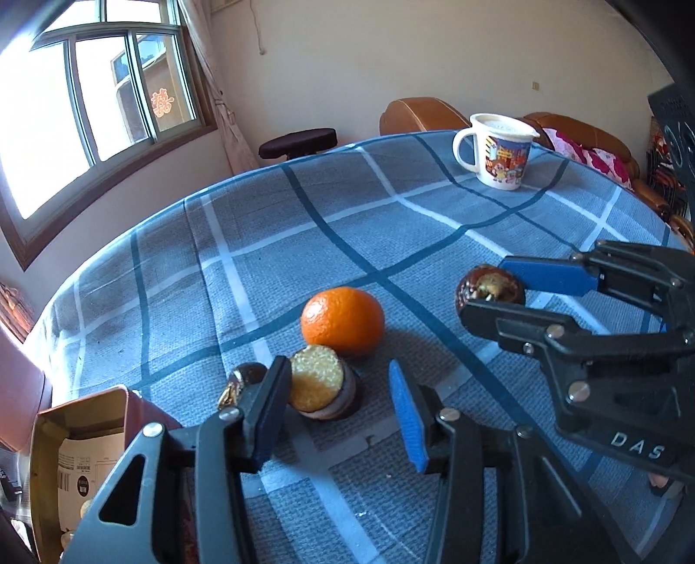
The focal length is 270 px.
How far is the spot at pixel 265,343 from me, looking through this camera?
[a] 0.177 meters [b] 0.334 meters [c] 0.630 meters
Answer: [a] 0.177 meters
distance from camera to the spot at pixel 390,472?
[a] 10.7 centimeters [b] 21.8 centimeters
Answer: [a] 10.7 centimeters
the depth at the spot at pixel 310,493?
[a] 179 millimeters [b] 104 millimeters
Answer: [b] 104 millimeters
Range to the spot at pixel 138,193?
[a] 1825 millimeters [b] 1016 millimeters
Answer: [b] 1016 millimeters
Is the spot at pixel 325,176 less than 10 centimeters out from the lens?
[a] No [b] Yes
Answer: [a] No
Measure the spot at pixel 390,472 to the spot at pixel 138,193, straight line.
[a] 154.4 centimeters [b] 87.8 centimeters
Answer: [a] 154.4 centimeters
